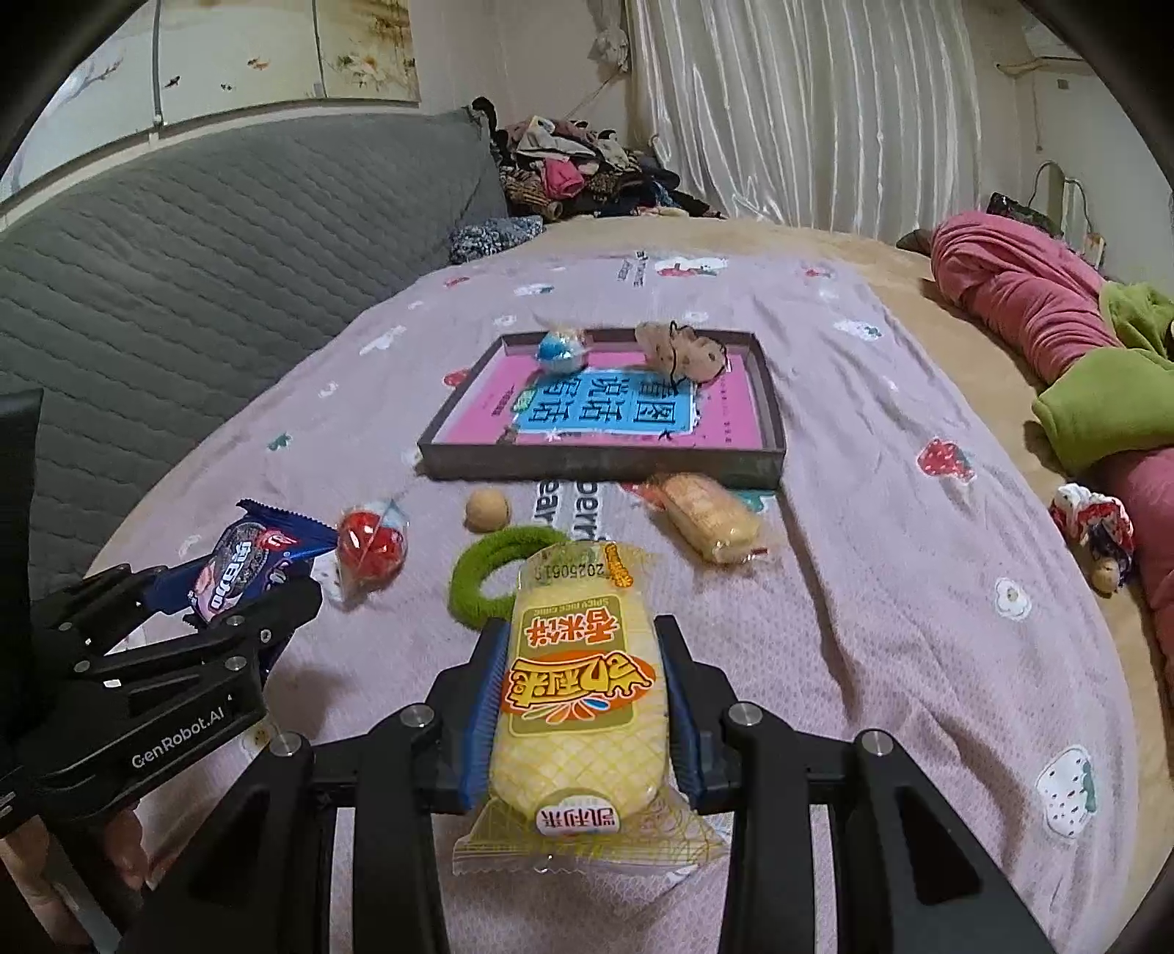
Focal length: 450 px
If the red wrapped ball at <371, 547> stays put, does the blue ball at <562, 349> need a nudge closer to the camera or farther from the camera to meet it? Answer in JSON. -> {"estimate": "closer"}
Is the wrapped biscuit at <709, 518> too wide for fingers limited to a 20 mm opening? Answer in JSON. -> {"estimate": true}
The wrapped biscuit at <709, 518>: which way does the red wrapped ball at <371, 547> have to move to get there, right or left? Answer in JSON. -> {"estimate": "right"}
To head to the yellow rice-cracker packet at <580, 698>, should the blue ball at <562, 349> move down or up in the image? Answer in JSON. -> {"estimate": "down"}
